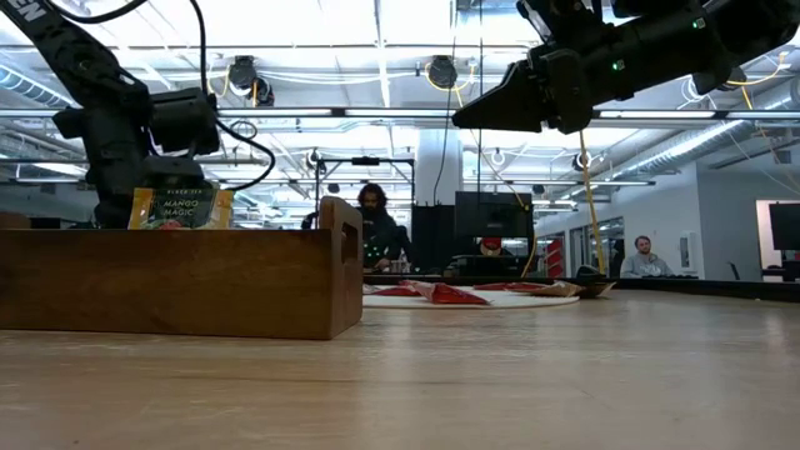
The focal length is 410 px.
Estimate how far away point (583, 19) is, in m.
0.316
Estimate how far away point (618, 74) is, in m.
0.319
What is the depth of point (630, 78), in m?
0.320
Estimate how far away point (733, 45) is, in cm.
32.5
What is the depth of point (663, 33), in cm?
30.5
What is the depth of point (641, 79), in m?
0.324
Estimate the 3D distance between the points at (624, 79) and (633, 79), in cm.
0.7
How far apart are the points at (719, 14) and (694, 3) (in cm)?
4.2
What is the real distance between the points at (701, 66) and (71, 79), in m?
0.572
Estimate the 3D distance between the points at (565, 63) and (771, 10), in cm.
18.0
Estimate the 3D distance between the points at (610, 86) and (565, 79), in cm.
8.5
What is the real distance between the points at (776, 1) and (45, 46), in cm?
63.6
